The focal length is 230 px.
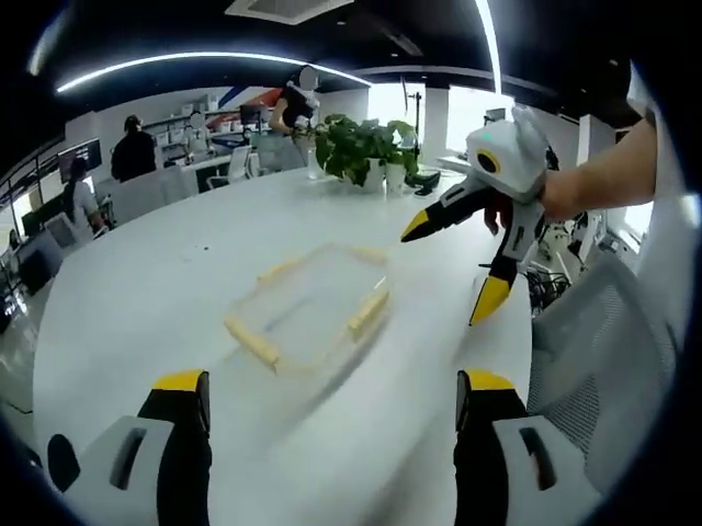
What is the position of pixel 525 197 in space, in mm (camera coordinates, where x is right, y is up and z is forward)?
(176, 66, 168)

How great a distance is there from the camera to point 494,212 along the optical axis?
232 millimetres

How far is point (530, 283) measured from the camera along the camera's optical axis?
50.3cm

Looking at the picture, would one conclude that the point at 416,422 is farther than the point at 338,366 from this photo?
No

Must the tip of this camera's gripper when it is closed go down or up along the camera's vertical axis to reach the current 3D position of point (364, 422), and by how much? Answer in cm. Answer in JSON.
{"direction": "down", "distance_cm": 8.8}

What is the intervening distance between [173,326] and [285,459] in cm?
23.1

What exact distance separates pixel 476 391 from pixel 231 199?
0.869 m

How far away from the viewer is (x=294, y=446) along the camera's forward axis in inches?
5.83

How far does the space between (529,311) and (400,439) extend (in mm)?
293

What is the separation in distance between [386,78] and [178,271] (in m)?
6.285

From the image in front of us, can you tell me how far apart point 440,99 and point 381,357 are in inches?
235.42

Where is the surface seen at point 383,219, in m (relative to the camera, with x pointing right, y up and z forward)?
(0.096, 0.116, 0.573)

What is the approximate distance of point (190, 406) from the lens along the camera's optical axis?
6.2 cm

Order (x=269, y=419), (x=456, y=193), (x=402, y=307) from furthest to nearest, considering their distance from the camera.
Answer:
1. (x=402, y=307)
2. (x=456, y=193)
3. (x=269, y=419)

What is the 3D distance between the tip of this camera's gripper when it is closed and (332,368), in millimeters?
112

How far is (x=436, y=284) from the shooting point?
13.72 inches

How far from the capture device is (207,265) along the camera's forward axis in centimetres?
37.9

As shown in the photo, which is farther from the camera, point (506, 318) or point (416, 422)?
point (506, 318)

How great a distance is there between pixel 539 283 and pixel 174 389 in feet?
2.553

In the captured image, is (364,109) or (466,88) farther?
(364,109)

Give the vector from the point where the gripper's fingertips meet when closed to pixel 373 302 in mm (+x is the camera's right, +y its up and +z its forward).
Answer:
(28, 16, 87)

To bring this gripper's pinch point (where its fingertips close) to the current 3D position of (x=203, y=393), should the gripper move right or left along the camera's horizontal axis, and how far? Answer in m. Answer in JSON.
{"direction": "left", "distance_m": 0.061}

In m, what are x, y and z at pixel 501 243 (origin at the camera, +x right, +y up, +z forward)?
(0.151, 0.021, 0.187)

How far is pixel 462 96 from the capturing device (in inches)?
148.02

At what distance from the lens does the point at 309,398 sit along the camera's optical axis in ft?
0.627

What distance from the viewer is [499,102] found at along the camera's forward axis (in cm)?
329.0

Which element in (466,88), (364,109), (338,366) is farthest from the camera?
(364,109)
